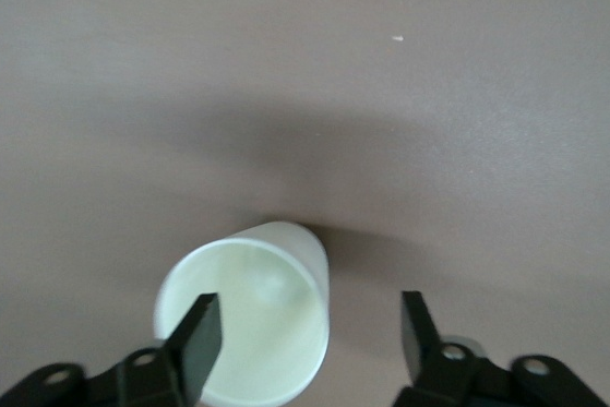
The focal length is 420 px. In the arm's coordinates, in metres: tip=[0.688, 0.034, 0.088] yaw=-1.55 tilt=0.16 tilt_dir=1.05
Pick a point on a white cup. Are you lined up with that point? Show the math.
White cup: pixel (265, 272)
Where the gripper would land: (323, 281)
Error right in the picture ≈ -0.044 m
Error up in the picture ≈ -0.013 m, ignoring height (the point only appears above the landing spot because of the viewpoint)
Picture right, in the arm's axes = (cos(yaw), sin(yaw)) = (cos(-1.55), sin(-1.55)) = (0.021, -1.000)
Picture up, in the arm's axes = (-sin(yaw), cos(yaw)) = (1.000, 0.021)
Move = error right × picture right + error up × picture up = -0.044 × (0.021, -1.000) + (-0.013) × (1.000, 0.021) = (-0.014, 0.044) m
Goal = tip + move = (0.688, 0.034) + (-0.014, 0.044) = (0.674, 0.078) m
Length of the move = √((-0.014)² + 0.044²) = 0.046 m
Lined up (within 0.02 m)? 0.046 ≥ 0.02, so no
